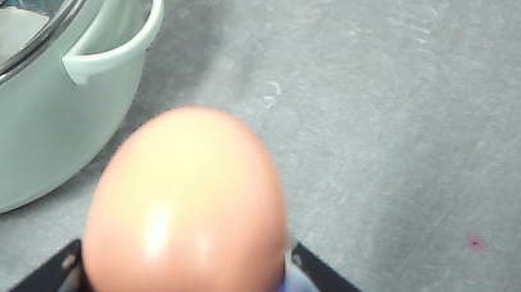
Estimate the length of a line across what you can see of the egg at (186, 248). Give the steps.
Actual span ~ 4.0 cm
Opposite edges: (82, 248), (285, 248)
Apparent span = 285 - 82 = 203 px
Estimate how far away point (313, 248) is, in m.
0.36
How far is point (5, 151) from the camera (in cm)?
31.6
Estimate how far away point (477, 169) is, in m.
0.38
